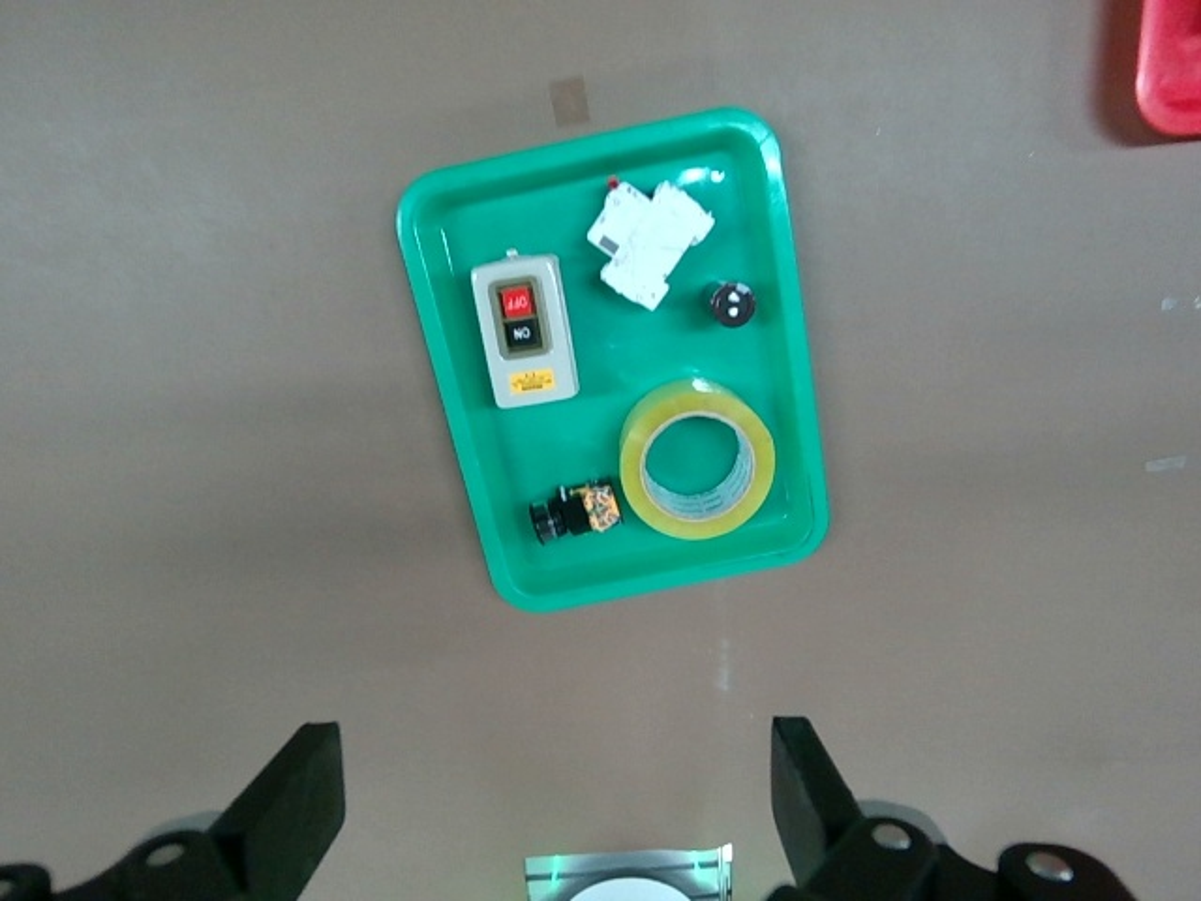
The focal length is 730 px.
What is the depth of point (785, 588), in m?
0.602
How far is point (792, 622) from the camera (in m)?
0.611
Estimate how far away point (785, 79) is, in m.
0.495
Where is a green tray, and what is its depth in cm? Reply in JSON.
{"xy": [532, 201], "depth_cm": 51.2}
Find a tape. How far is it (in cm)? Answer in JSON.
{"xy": [706, 515], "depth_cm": 53.8}
